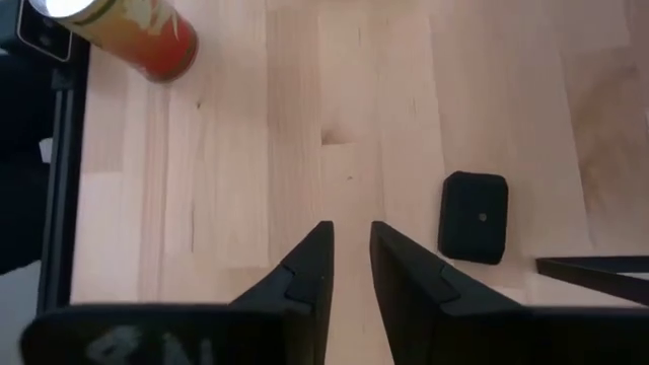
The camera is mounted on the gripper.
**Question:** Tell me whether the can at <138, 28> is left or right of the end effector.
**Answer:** left

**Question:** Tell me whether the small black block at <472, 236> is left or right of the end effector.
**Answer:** right

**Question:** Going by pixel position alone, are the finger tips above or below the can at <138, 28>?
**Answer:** below

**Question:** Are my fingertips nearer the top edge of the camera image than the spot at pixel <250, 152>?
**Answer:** no

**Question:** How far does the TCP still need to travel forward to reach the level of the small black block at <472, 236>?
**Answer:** 9.8 cm

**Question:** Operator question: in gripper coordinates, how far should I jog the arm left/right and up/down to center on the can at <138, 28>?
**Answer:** 15.0 cm to the left; 7.9 cm up

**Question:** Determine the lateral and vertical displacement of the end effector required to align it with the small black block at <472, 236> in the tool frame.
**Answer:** 9.1 cm to the right; 5.6 cm down

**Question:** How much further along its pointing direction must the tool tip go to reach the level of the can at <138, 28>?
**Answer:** 17.2 cm

